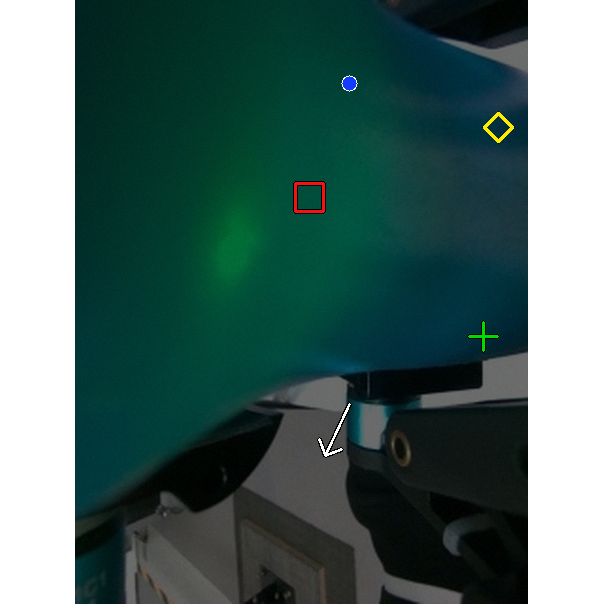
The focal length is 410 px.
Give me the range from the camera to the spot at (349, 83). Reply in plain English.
About 4.9 cm.
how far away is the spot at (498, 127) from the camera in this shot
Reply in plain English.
It's 6.3 cm away.
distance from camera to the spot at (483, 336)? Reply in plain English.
That's 7.1 cm.
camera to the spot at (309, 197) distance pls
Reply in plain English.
I'd say 4.8 cm.
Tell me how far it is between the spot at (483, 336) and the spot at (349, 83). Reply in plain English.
That's roughly 4.7 cm.
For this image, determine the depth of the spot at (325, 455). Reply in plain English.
Depth: 117.6 cm.
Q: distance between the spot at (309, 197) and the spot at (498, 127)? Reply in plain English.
Roughly 3.7 cm in a straight line.
